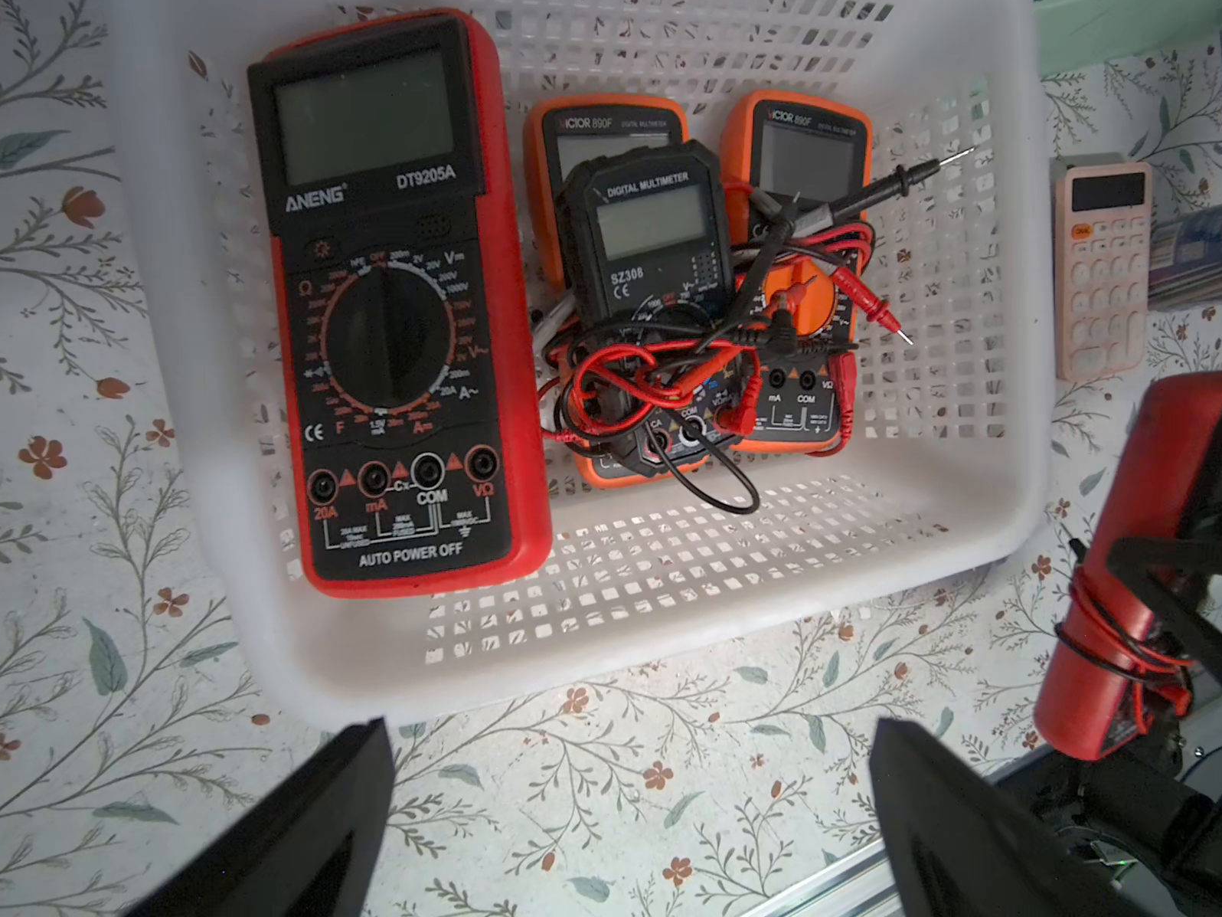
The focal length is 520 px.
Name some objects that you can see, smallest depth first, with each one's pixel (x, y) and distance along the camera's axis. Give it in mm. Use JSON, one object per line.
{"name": "black digital multimeter", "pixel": [643, 231], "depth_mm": 199}
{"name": "orange digital multimeter", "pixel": [561, 133], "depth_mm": 233}
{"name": "multimeter test probe", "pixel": [832, 235], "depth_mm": 257}
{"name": "orange digital multimeter", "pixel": [811, 151], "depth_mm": 271}
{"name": "pink calculator", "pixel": [1102, 227], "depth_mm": 374}

